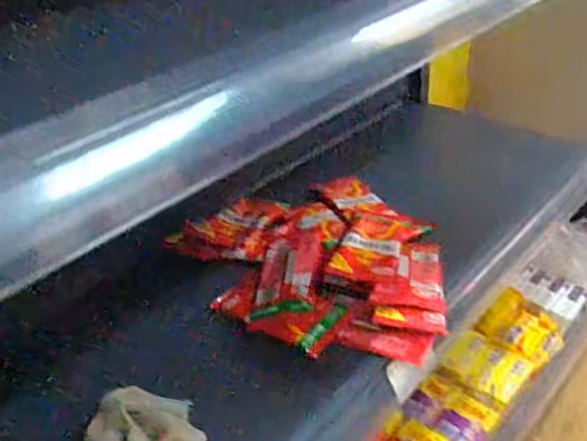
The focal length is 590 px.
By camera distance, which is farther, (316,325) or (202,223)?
(202,223)

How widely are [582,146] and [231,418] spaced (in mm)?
1146

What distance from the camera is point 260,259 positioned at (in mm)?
747

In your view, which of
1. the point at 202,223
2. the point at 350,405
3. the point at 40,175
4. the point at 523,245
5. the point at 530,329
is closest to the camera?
the point at 40,175

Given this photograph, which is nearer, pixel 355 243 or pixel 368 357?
pixel 368 357

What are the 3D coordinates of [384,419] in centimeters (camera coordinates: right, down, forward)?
(12.5, 27.4, 81.5)

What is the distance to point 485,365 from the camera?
3.100 ft

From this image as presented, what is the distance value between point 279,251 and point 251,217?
11.2 centimetres

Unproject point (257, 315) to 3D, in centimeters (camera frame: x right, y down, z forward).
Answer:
(-3.9, 10.4, 65.8)

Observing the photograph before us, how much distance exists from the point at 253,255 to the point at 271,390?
0.685 feet

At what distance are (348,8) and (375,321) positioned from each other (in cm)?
31.5

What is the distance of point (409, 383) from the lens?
61.2 centimetres

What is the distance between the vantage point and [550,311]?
100.9cm

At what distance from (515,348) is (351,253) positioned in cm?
44.3

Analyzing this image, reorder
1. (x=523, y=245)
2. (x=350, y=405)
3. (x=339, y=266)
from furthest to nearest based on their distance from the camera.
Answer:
1. (x=523, y=245)
2. (x=339, y=266)
3. (x=350, y=405)

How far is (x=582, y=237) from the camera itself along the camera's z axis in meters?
1.242

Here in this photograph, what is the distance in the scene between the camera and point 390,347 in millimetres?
607

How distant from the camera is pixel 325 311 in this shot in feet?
2.111

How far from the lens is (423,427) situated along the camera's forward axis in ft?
2.602

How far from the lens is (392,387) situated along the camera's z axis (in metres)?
0.611

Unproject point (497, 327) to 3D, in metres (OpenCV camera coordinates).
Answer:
(0.349, 0.183, 0.998)

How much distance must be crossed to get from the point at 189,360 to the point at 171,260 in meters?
0.144

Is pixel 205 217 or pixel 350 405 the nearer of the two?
pixel 350 405
